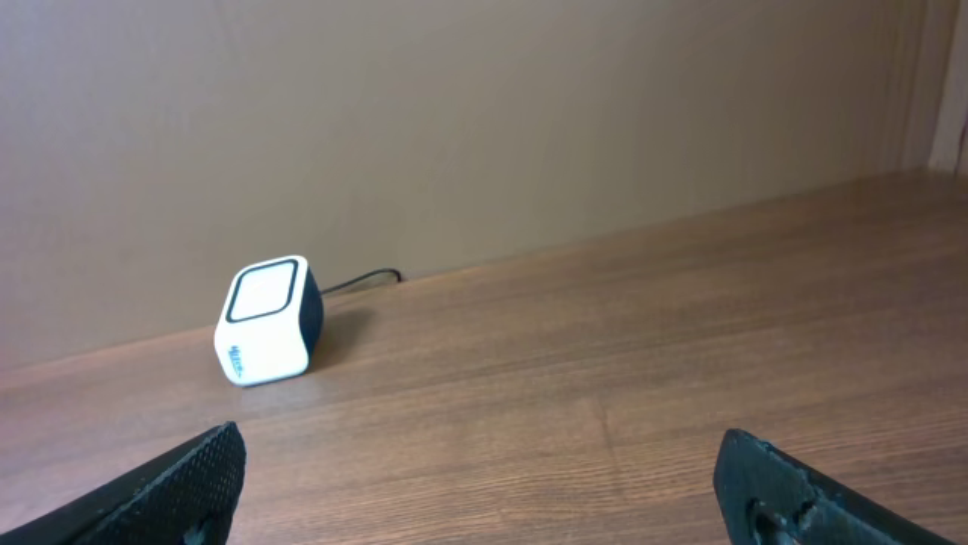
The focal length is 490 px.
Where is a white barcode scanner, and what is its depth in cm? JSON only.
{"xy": [269, 320], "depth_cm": 48.1}
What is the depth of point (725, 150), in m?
0.584
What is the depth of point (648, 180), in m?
0.597
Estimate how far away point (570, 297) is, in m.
0.511
